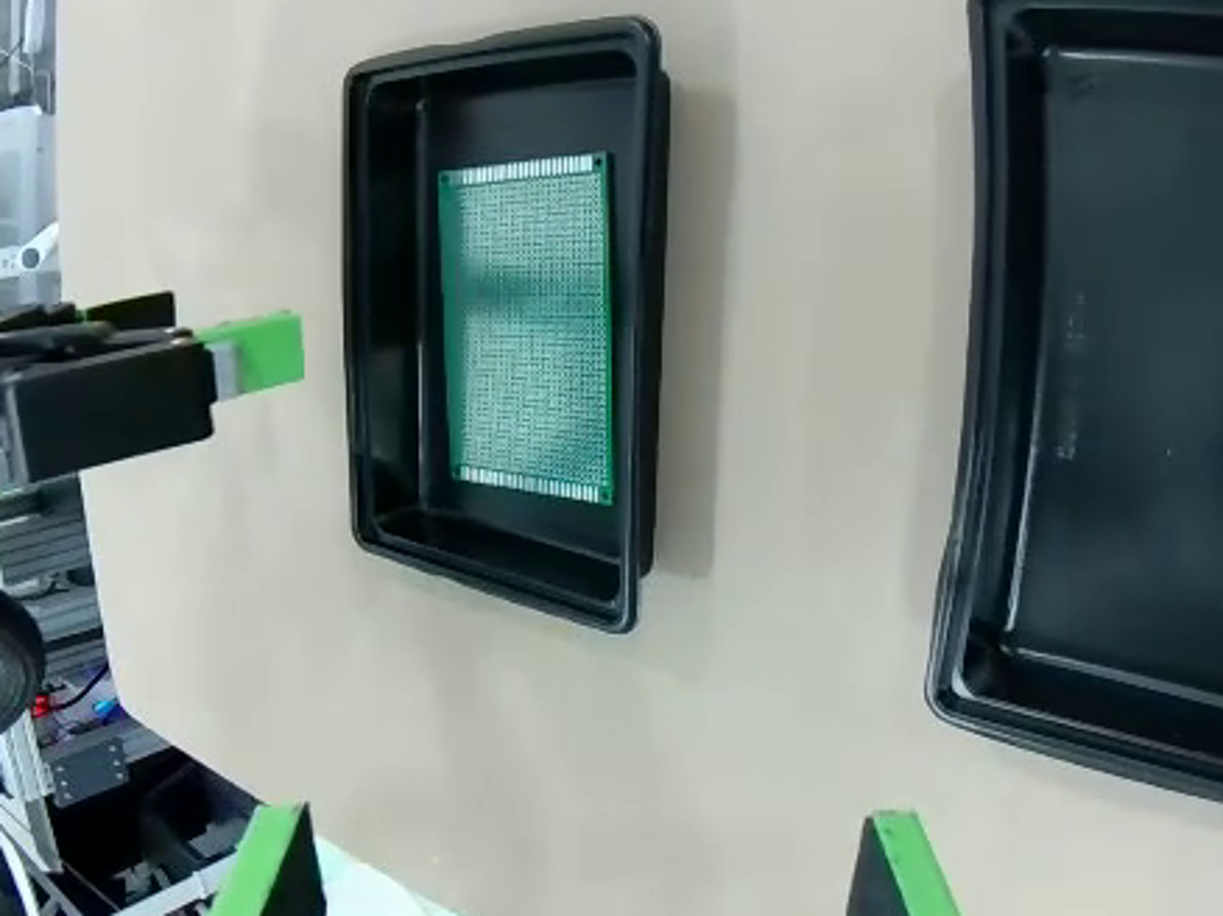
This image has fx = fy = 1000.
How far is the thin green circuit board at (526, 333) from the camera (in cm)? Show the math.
Actual span ~ 12.1 cm
Edge pixels: (522, 161), (530, 494)
Span in the image = sqrt((530 - 522)**2 + (494 - 161)**2) = 333 px
Depth = focal length * actual span / span in the image = 1000 * 12.1 / 333 = 36.3 cm
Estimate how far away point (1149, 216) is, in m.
0.211
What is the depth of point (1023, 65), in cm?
20.7
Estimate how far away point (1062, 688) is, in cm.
24.2
